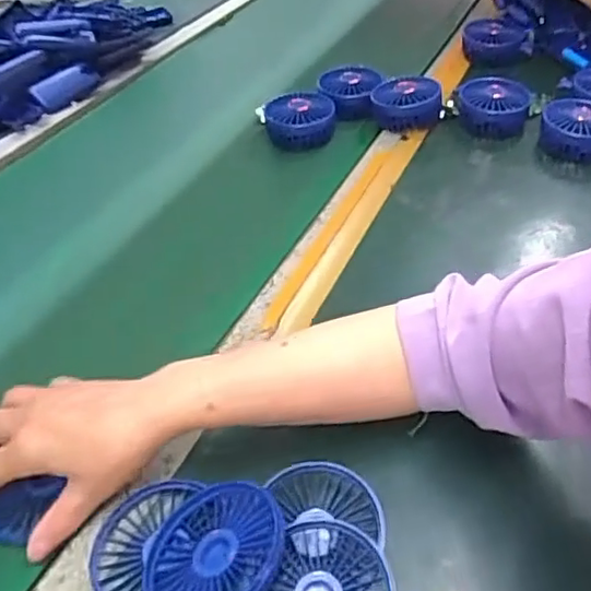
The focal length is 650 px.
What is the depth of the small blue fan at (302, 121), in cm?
81.5
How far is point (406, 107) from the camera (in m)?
0.793
